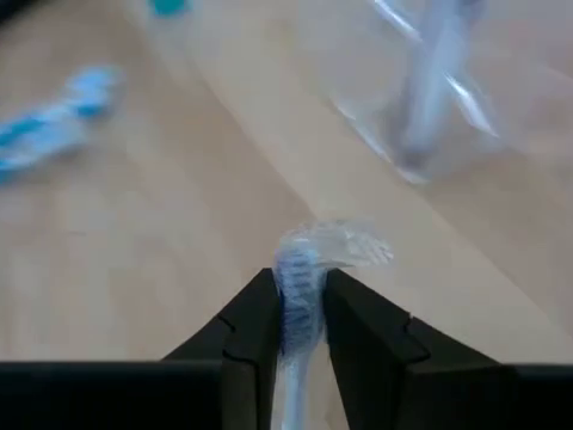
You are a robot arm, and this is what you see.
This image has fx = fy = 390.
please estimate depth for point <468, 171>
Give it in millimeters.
roughly 192 mm

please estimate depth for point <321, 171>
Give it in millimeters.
roughly 217 mm

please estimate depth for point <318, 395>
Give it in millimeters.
roughly 162 mm

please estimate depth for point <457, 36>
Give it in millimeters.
roughly 234 mm

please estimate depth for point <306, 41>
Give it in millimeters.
roughly 271 mm

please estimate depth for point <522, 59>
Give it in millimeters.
roughly 214 mm

